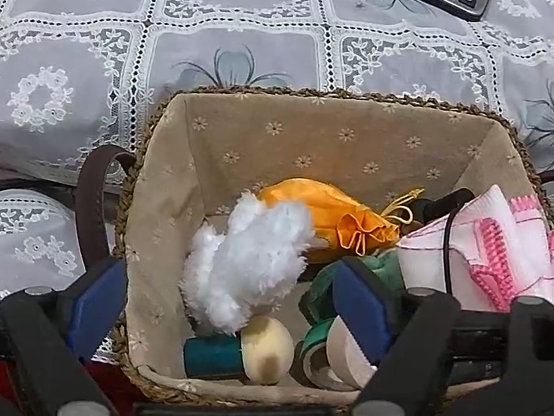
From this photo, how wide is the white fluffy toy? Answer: Probably around 0.041 m.
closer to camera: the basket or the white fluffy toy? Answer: Should be the white fluffy toy.
